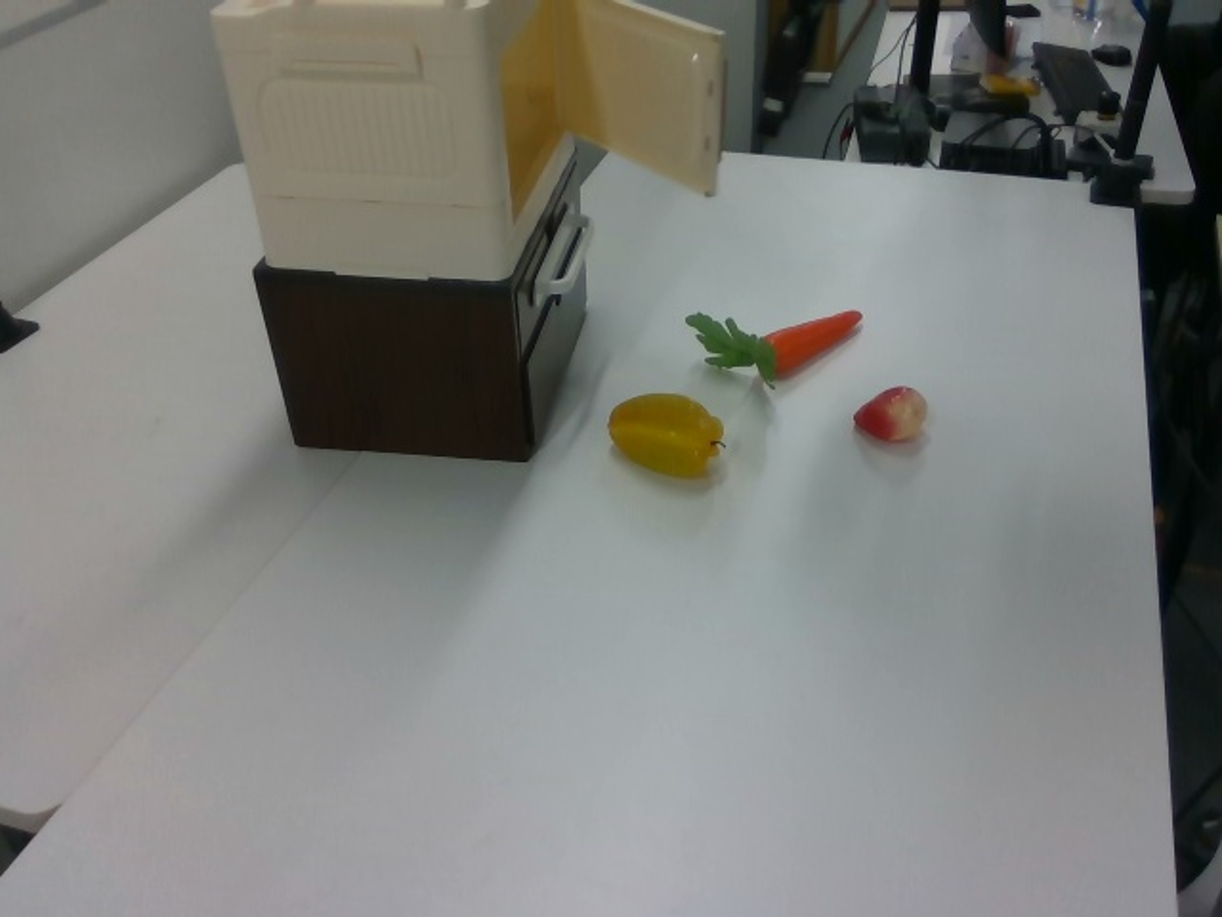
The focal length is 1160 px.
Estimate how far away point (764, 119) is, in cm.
108.8
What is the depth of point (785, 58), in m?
1.026
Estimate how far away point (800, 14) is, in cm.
102.8
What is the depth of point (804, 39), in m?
1.045
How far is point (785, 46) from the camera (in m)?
1.018
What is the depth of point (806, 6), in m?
1.023
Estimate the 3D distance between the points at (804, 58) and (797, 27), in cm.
3.4
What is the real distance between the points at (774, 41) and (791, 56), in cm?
2.0
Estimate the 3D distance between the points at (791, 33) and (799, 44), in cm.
1.6
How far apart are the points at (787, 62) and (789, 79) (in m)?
0.016
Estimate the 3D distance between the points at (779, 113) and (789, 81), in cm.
5.0
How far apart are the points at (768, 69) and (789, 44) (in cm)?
3.1
